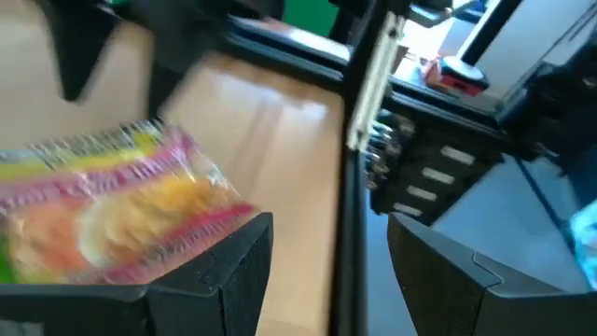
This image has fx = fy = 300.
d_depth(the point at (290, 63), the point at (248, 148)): 4.4 in.
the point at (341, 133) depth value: 13.8 in.
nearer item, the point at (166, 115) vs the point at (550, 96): The point at (166, 115).
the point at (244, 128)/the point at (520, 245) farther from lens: The point at (520, 245).
